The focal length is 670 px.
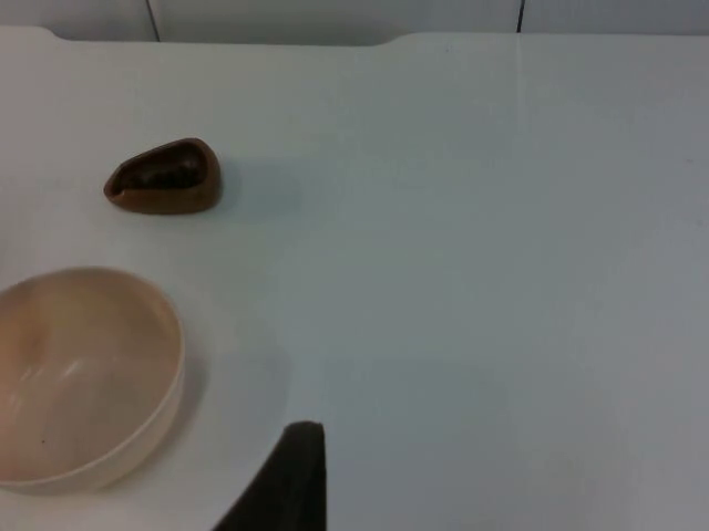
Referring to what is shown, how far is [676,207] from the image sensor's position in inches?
21.54

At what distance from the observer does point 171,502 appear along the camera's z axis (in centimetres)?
40.2

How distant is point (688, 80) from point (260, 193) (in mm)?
429

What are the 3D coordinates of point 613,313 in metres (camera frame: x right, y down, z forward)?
(0.183, 0.020, 0.480)

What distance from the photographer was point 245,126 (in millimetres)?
640

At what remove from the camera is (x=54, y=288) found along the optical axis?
1.425 ft

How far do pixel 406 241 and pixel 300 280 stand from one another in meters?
0.09

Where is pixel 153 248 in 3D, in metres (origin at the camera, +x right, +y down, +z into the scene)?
(-0.159, -0.029, 0.540)

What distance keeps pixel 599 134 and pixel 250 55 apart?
14.28 inches

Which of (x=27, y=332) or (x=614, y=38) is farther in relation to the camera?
(x=614, y=38)

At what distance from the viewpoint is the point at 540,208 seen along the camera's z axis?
0.55 metres

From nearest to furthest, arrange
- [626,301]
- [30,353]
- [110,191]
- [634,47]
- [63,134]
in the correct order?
1. [30,353]
2. [626,301]
3. [110,191]
4. [63,134]
5. [634,47]

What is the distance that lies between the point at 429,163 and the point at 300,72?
192mm

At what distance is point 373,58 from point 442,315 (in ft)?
1.13

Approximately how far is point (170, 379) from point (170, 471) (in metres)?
0.06

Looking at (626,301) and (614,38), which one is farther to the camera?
(614,38)

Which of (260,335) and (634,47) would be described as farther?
(634,47)

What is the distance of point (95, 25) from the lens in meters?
0.76

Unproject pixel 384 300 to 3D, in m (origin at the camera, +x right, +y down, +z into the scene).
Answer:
(0.023, 0.011, 0.495)

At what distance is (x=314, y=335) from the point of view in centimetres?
47.7

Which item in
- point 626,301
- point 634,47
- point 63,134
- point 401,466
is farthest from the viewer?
point 634,47

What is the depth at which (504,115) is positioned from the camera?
635mm

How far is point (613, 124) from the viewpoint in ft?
2.04
